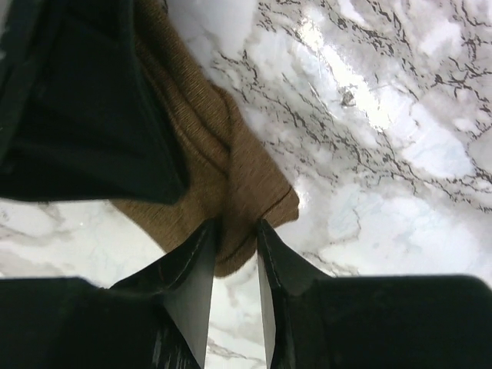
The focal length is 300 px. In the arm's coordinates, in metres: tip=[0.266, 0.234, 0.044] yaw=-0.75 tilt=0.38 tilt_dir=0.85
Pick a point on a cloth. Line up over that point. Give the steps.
Cloth: pixel (238, 186)
Where the gripper would land: (236, 219)
Gap right in the picture ~ 0.002 m
Gap up in the picture ~ 0.017 m
Picture right, in the arm's axes = (cos(yaw), sin(yaw)) = (cos(-0.75), sin(-0.75)) = (0.732, -0.682)
Picture up, in the arm's axes = (-sin(yaw), cos(yaw)) = (0.682, 0.732)
Move = gap right * picture right + gap up * picture up = 0.002 * (0.732, -0.682) + 0.017 * (0.682, 0.732) = (0.013, 0.011) m
Target = tip + move = (0.266, 0.234) + (0.013, 0.011) = (0.279, 0.245) m
Length of the move = sqrt(0.013**2 + 0.011**2) = 0.017 m
Lined up before moving (within 0.02 m)? 0.017 < 0.02, so yes
